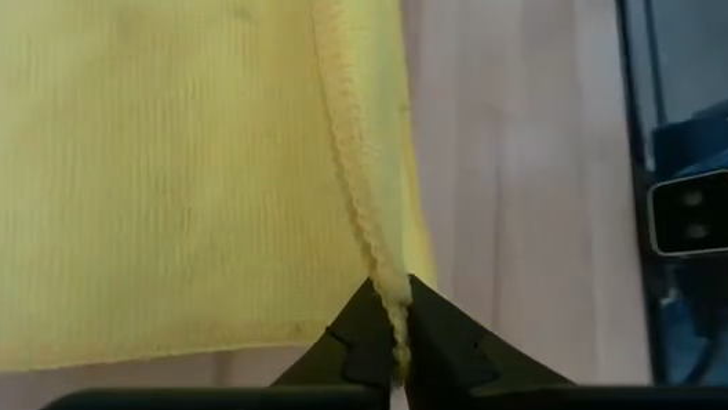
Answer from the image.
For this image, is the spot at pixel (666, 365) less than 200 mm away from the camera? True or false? false
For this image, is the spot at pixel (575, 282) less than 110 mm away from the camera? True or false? false
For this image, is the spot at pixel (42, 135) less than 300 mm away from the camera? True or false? true
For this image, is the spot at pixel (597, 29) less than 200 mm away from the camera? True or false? false
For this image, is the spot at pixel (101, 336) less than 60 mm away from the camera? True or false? false
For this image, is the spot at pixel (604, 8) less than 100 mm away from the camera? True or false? false
